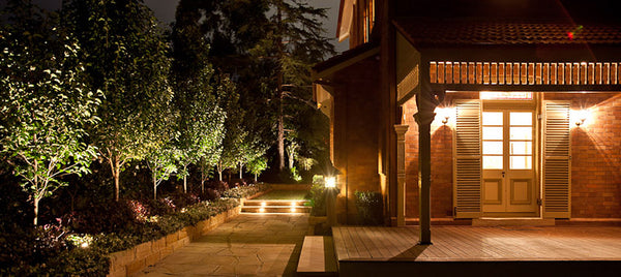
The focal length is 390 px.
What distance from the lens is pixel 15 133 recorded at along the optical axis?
557 centimetres

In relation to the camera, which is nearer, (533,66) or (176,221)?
(533,66)

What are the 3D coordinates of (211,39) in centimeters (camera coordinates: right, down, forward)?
(-692, -692, 2738)

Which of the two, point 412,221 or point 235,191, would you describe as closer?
point 412,221

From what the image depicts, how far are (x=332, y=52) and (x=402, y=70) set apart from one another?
17295 millimetres

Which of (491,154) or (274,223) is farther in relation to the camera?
(274,223)

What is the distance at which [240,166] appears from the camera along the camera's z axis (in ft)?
67.3

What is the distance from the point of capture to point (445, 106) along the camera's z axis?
9.07 metres

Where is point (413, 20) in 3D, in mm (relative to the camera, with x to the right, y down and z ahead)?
(2381, -2740, 9047)

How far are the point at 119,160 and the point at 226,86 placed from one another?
28.4ft

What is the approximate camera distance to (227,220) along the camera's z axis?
13336 mm

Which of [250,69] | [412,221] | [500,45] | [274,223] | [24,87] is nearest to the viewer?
[24,87]

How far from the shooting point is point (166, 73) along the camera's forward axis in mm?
9844

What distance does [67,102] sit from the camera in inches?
243

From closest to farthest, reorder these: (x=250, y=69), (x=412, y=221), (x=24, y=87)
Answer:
(x=24, y=87)
(x=412, y=221)
(x=250, y=69)

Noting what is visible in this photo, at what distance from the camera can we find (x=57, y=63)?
20.7 ft

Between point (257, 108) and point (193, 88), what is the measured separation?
37.4ft

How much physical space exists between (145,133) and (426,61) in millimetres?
6051

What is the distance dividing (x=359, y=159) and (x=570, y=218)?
503 cm

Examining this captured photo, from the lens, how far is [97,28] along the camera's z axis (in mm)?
7969

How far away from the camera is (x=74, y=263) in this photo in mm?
5672

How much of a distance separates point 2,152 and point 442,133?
830 cm

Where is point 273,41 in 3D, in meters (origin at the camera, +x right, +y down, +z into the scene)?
(-2.22, -5.85, 23.67)
